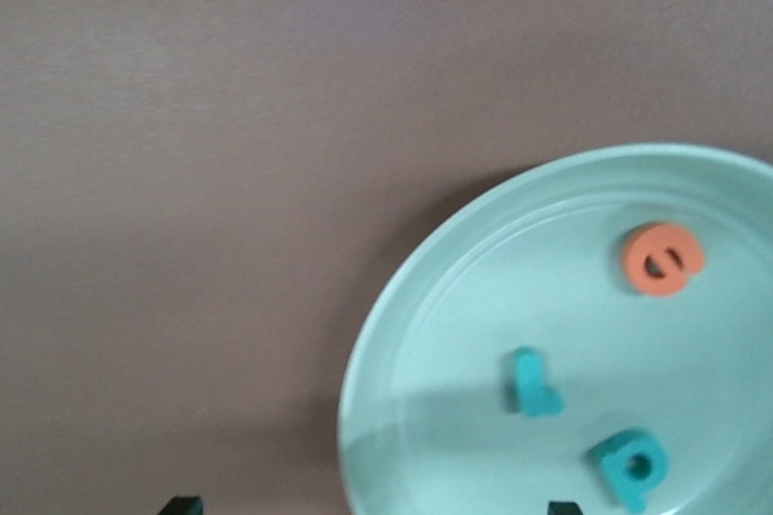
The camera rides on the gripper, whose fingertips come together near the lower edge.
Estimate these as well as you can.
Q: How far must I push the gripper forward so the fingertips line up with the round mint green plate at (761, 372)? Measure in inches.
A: 2 inches
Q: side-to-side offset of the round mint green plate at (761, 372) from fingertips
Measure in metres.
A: right by 0.14 metres
